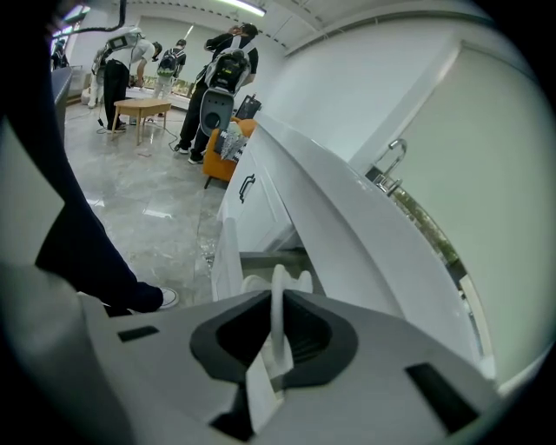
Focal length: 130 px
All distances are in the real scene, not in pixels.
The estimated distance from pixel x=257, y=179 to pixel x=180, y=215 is 72.8 cm.
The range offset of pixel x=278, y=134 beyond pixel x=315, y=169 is 11.3 cm.
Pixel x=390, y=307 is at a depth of 10.0 cm.
